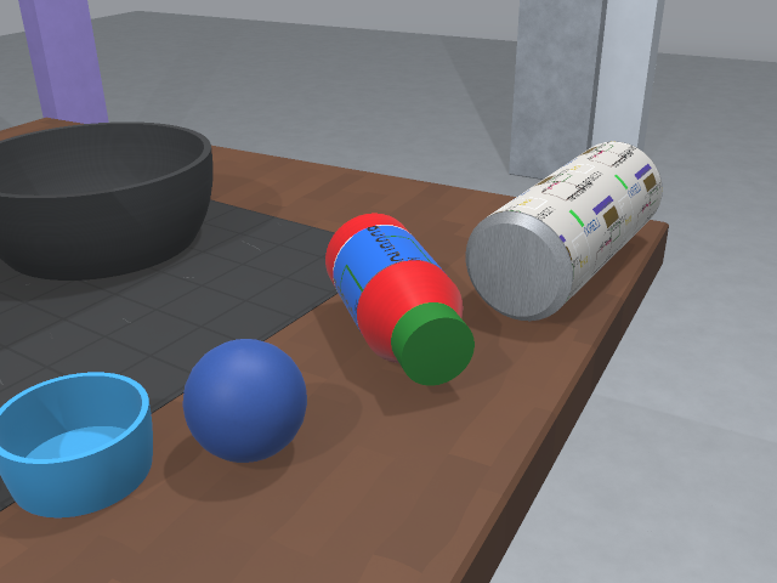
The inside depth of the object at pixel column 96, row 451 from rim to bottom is 2.1 centimeters.
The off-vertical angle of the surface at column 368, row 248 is 63°.
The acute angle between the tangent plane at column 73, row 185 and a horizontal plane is 69°.
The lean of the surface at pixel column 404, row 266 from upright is 85°.
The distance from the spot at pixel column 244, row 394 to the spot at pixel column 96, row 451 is 4.9 centimeters.
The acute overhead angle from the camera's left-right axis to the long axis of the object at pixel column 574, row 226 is 56°.
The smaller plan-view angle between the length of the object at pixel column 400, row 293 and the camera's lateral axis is 72°.
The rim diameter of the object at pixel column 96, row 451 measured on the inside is 4.7 centimeters.
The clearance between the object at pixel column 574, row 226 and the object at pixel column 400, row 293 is 1.8 centimeters.
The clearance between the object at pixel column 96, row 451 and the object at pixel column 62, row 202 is 11.9 centimeters.
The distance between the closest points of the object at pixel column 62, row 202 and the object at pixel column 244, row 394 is 13.5 centimeters.
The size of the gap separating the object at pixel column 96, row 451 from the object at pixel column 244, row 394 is 1.1 centimeters.
